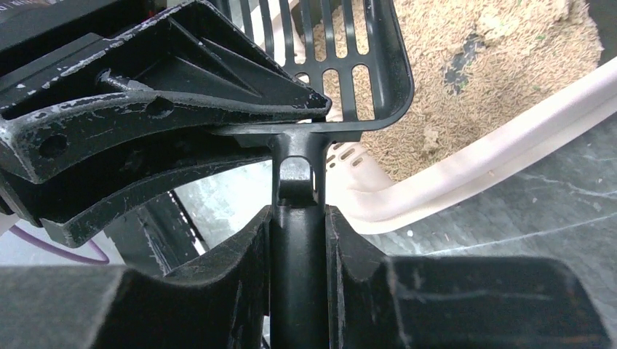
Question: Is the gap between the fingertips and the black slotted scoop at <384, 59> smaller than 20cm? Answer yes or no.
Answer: yes

